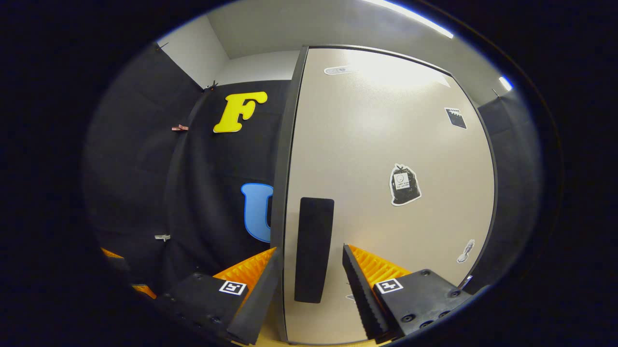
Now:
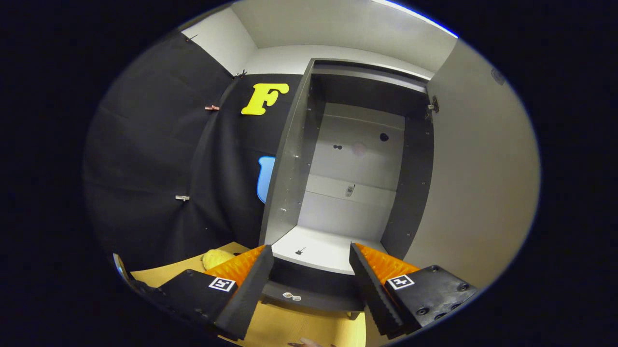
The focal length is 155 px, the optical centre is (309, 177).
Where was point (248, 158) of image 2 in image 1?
[227, 186]
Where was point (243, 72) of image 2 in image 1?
[214, 83]
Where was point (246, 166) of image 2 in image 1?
[226, 196]
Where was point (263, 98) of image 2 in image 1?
[238, 110]
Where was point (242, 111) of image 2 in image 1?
[214, 128]
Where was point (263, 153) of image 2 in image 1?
[245, 179]
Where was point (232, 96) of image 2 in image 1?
[203, 112]
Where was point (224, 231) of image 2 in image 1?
[217, 268]
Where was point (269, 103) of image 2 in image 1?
[245, 116]
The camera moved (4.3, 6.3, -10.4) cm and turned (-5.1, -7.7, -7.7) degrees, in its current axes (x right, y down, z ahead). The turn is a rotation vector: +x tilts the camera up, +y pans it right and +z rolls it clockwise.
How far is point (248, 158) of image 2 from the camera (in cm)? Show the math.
In image 1: (227, 186)
Lens distortion: too large to triangulate
Estimated depth ≈ 83.6 cm
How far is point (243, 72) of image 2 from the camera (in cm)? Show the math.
In image 1: (214, 83)
Lens distortion: too large to triangulate
Estimated depth ≈ 91.4 cm
